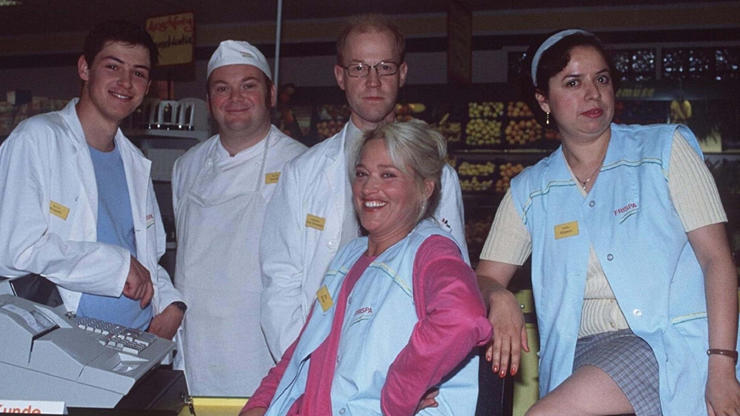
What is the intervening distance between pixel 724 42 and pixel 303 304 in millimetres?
6545

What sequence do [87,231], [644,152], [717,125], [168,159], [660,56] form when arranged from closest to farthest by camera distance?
[644,152], [87,231], [168,159], [717,125], [660,56]

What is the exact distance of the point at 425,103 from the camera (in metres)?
6.62

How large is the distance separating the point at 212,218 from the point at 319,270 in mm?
686

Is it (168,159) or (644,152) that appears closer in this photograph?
(644,152)

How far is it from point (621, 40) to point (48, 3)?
6.36 m

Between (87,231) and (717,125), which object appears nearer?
(87,231)

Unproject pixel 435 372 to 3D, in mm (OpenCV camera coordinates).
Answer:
(149, 376, 1661)

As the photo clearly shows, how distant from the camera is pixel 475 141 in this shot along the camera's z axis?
6.53m

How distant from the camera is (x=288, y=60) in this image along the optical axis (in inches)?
356

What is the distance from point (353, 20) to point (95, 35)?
3.05 ft

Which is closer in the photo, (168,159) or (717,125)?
(168,159)

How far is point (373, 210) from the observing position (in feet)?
6.71

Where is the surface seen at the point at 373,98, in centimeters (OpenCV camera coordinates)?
(1, -39, 259)

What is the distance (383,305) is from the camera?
1852mm

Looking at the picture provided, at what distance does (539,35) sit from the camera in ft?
26.2

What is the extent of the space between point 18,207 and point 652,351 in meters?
1.93

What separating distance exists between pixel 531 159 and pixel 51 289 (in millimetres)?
4805

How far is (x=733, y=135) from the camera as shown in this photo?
244 inches

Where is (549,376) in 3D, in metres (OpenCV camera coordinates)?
(0.53, 0.50, 2.16)

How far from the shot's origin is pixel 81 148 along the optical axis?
255 cm

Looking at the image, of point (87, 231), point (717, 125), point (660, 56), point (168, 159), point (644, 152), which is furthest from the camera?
point (660, 56)

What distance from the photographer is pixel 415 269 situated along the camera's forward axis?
1871mm
